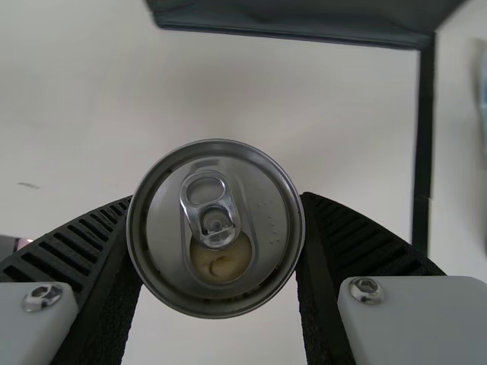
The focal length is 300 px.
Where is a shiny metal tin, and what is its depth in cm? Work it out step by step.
Location: (257, 197)
Edge pixels: (215, 140), (215, 318)
Span in the image = 318 − 140 = 178 px
Real span ≈ 5.4 cm
Depth = focal length × real span ÷ span in the image = 300 × 5.4 ÷ 178 = 9.1 cm
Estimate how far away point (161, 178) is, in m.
0.096
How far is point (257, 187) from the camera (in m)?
0.095
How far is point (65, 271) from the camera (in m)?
0.075
